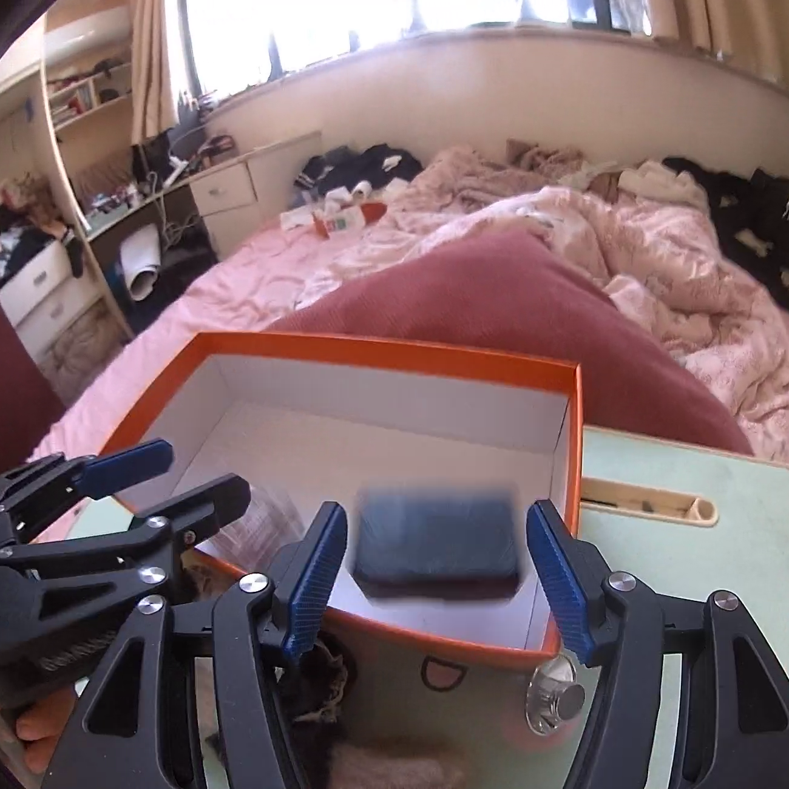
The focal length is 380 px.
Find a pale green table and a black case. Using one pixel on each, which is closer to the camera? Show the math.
Pale green table: at (709, 535), depth: about 16.8 cm
Black case: at (436, 545), depth: about 10.2 cm
Compare the depths: 10.2 < 16.8
Closer: black case
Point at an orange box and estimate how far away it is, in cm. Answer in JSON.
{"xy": [376, 352], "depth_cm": 20.2}
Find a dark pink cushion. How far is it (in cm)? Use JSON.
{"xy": [496, 292], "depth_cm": 27.2}
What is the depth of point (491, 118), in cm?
91.6
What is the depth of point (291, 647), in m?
0.060
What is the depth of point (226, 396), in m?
0.253
